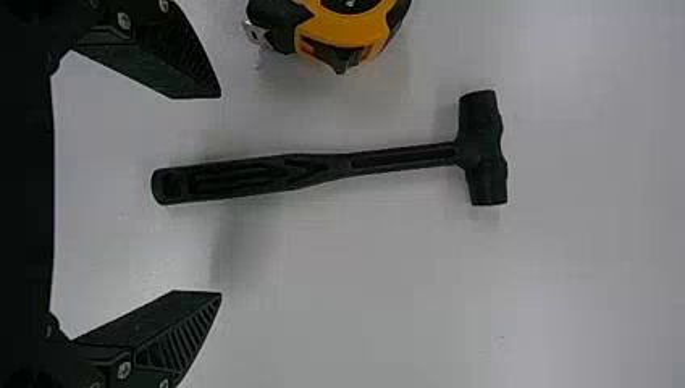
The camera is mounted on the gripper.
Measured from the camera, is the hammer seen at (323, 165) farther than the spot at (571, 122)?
no
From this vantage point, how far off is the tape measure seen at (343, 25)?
Approximately 17.5 cm.
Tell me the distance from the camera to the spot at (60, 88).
Depth: 19.2 cm.
